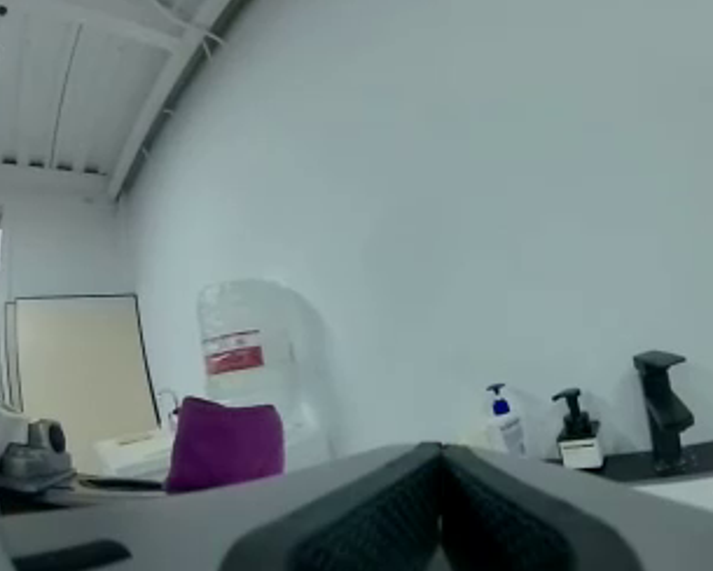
whether the blue-pump bottle located at (503, 422) is farther from the viewer than the spot at (566, 452)
Yep
Taking 92 centimeters as the threshold, is the spot at (573, 401) beyond it from the camera?
Nope
How far does the black-pump dispenser located at (576, 424) lie from the point of view of this shot?
52.7 centimeters
Tell me which of the spot at (669, 232) and the spot at (307, 438) sits nearer to the lens.
The spot at (669, 232)
How far is the spot at (183, 274) from me, looking through this camera?
195.1 centimeters
Along the viewing direction, how far away is the spot at (478, 251)?
70.1 centimeters
How far is the black-pump dispenser located at (576, 424) away from the spot at (307, 438)?
76.3 centimeters
What depth does the camera see the spot at (555, 434) at?
58.7 centimeters
